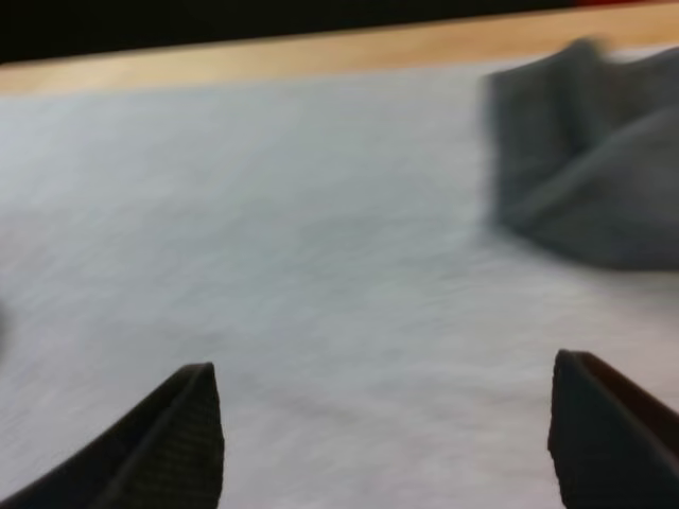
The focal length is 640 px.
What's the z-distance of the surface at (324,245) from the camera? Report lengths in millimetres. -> It's 504 mm away.
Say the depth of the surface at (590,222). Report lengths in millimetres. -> Depth: 434 mm.
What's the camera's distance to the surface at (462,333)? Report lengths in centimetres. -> The camera is 43.6 cm from the surface at (462,333).
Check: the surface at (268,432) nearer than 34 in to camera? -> Yes.
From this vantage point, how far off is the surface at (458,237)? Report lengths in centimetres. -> It's about 47.0 cm away.
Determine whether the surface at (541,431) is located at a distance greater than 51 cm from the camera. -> No.
